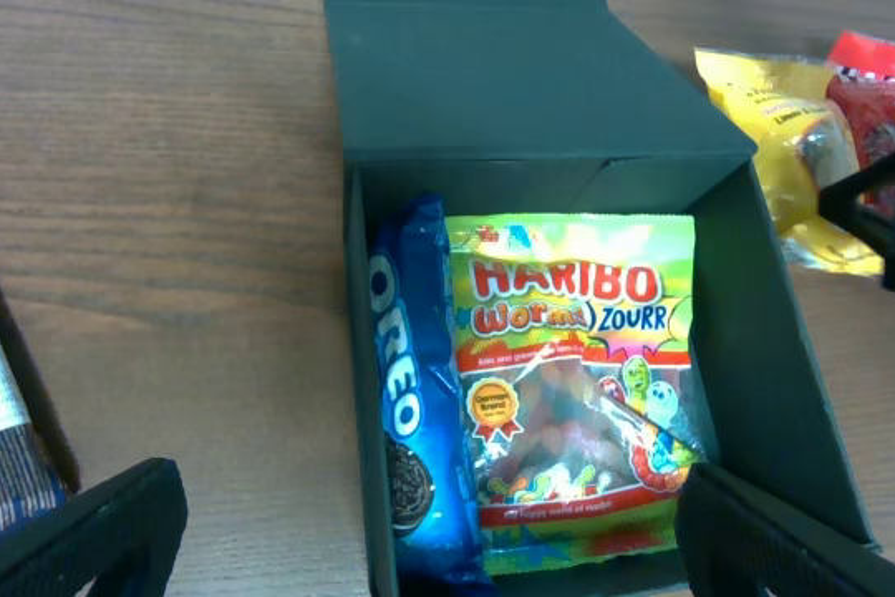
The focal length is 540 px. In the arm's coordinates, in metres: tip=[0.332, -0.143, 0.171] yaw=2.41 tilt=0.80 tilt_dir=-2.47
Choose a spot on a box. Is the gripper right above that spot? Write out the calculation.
Box: pixel (516, 110)
Spot straight below the gripper: (371, 487)
Gap right in the picture ≈ 0.063 m
Gap up in the picture ≈ 0.176 m
Picture right, in the arm's axes = (cos(yaw), sin(yaw)) = (cos(2.41), sin(2.41)) = (-0.744, 0.668)
Picture up, in the arm's axes = (-sin(yaw), cos(yaw)) = (-0.668, -0.744)
Move = gap right · picture right + gap up · picture up = 0.063 · (-0.744, 0.668) + 0.176 · (-0.668, -0.744) = (-0.164, -0.089) m
Target = tip + move = (0.332, -0.143) + (-0.164, -0.089) = (0.168, -0.232) m
Length of the move = √((-0.164)² + (-0.089)²) = 0.187 m
Lined up (within 0.02 m)? 0.187 ≥ 0.02, so no
